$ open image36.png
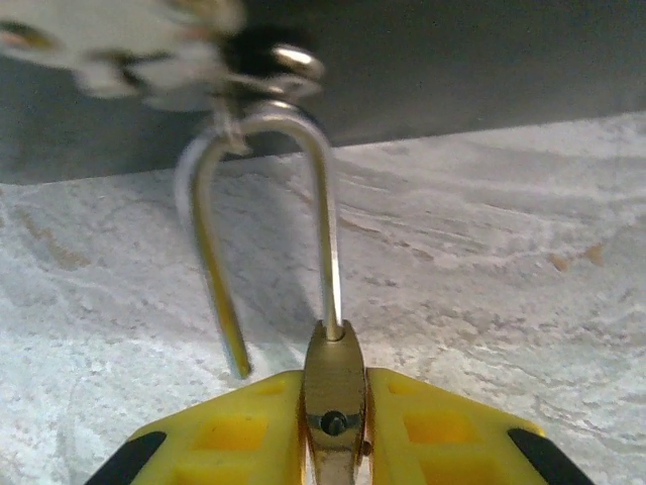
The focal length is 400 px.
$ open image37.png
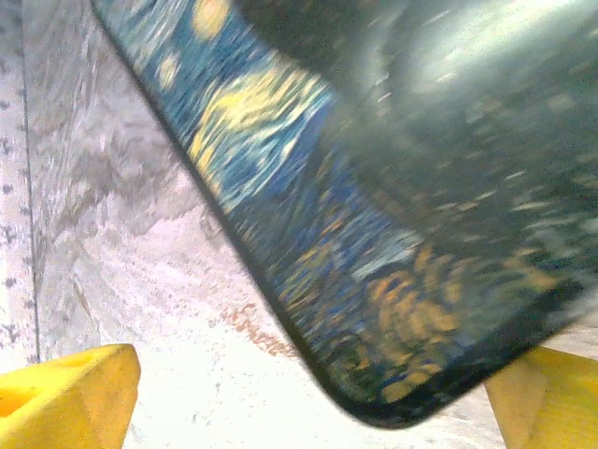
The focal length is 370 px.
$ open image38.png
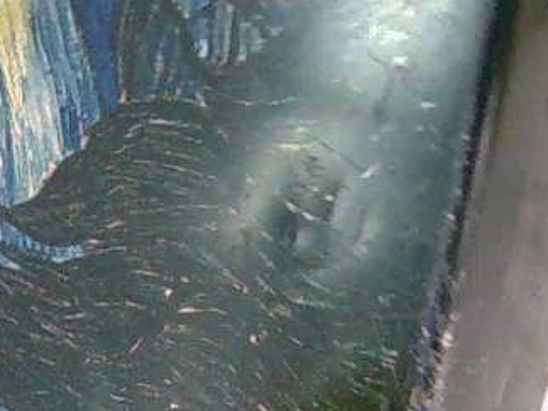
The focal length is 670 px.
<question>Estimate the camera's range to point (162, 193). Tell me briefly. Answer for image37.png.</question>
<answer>Close to 24.9 cm.</answer>
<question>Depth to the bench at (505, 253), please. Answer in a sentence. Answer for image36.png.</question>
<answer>It's 9.8 cm away.</answer>
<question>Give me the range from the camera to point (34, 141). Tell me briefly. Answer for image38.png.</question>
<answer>10.4 cm, roughly.</answer>
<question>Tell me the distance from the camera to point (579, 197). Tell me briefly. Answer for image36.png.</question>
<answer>Roughly 9.3 cm.</answer>
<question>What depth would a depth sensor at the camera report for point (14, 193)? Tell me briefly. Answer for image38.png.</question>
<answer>10.9 cm or so.</answer>
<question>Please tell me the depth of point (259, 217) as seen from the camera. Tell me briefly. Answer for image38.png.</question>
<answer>7.9 cm.</answer>
